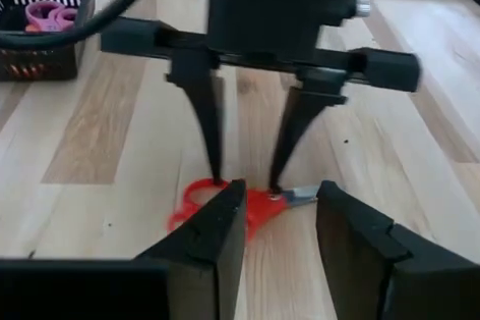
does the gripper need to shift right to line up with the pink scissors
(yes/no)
no

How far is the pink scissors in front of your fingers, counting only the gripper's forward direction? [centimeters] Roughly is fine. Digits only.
26

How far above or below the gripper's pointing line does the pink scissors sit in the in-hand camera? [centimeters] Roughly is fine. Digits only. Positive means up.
5

